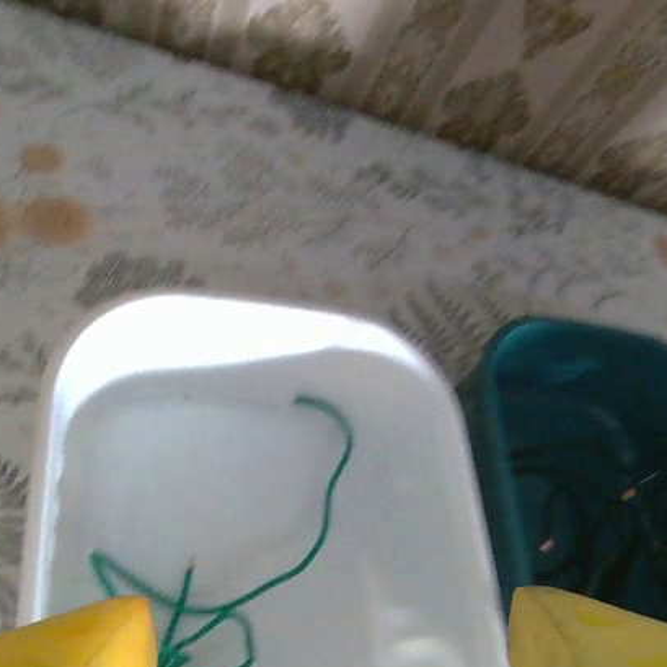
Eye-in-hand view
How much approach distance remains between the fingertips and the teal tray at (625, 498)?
234 mm.
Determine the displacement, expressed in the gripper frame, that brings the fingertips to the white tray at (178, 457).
Left by 65 mm, down by 76 mm and forward by 170 mm.
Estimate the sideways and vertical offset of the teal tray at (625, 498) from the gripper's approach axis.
Right by 174 mm and down by 143 mm.
